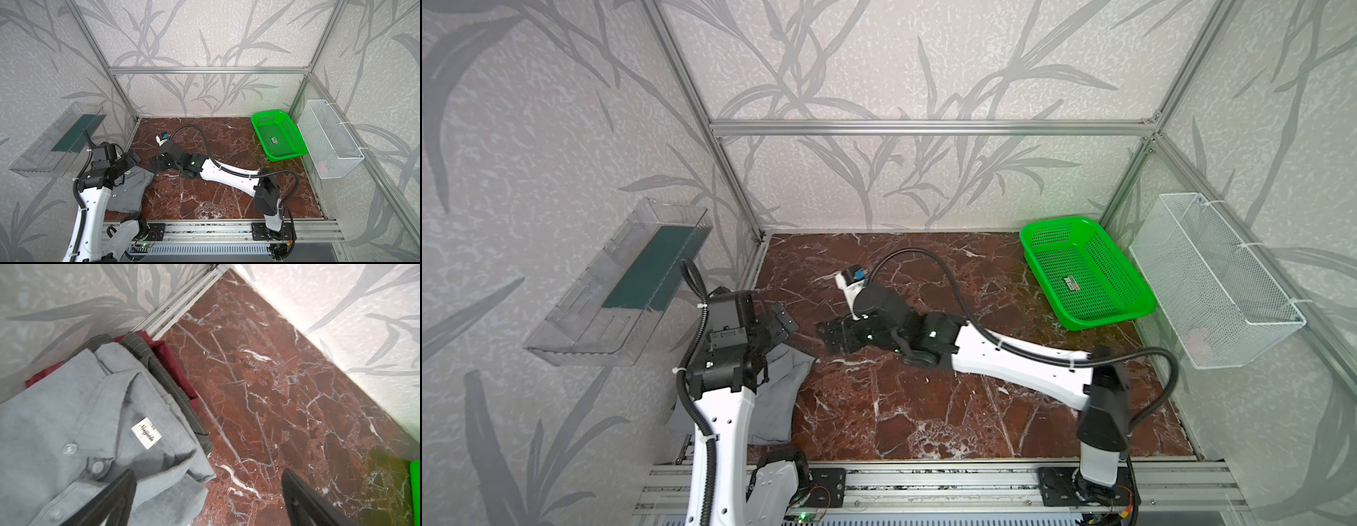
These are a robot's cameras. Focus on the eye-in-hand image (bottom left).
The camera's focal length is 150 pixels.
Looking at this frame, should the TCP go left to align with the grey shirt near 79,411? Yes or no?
Yes.
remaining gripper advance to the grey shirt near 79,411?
3.9 inches or so.
